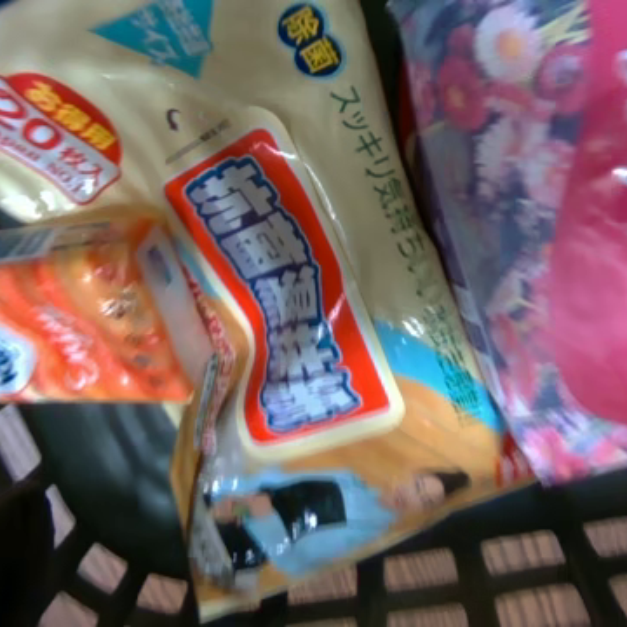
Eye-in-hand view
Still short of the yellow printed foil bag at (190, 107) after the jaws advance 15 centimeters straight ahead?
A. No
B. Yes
A. No
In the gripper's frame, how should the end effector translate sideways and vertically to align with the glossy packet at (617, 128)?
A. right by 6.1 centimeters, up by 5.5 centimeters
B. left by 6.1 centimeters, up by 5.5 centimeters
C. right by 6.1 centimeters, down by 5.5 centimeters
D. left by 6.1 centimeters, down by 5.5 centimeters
A. right by 6.1 centimeters, up by 5.5 centimeters
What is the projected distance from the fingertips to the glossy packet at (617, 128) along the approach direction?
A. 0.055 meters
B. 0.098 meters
A. 0.055 meters
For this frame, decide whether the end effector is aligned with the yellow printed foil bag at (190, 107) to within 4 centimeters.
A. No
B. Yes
A. No
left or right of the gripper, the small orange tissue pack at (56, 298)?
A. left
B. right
A. left
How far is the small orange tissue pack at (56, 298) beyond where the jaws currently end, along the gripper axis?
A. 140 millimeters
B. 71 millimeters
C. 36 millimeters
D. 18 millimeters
B. 71 millimeters
